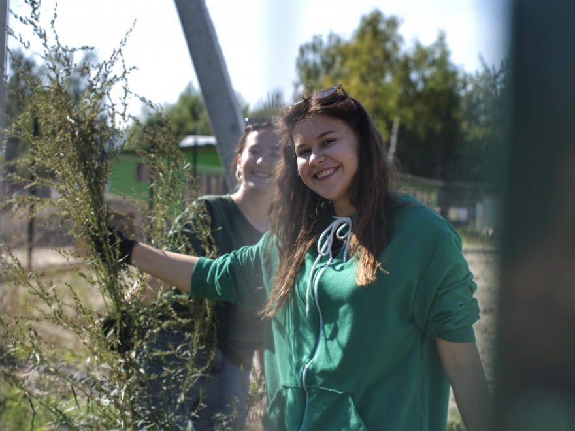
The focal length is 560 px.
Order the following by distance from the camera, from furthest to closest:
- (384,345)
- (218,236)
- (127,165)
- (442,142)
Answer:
1. (442,142)
2. (127,165)
3. (218,236)
4. (384,345)

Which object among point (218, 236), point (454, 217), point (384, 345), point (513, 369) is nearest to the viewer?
point (513, 369)

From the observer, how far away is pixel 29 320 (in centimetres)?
205

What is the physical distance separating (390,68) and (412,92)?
33.1 inches

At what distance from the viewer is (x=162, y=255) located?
6.60 feet

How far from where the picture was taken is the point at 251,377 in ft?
9.14

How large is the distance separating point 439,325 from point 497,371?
682 mm

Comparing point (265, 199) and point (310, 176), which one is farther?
point (265, 199)

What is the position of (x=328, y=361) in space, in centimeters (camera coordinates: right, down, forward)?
(11, 40, 153)

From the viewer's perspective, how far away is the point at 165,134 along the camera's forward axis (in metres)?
2.16

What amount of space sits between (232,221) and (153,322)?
1.83 feet

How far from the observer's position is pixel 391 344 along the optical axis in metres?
1.47

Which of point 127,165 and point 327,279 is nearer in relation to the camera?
point 327,279

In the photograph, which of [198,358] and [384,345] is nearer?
[384,345]

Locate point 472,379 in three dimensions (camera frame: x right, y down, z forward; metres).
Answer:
(0.47, 0.42, 1.44)

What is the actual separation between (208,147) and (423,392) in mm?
11607

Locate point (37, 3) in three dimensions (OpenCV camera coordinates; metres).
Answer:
(-0.83, -0.70, 1.83)

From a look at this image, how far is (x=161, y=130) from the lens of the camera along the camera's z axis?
7.07 ft

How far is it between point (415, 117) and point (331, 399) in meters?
8.70

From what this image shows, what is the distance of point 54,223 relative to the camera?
1.98m

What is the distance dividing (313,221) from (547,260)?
117 cm

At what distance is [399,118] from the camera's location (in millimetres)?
9283

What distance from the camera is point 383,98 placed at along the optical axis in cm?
1060
